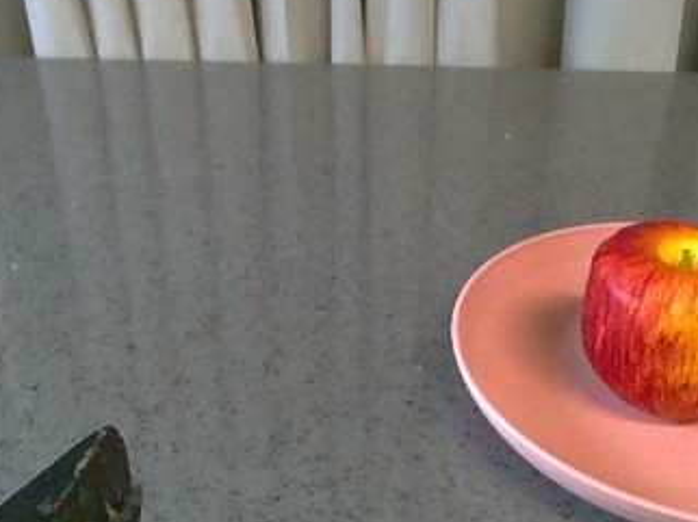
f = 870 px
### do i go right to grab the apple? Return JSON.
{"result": true}

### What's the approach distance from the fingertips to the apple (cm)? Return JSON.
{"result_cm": 16.7}

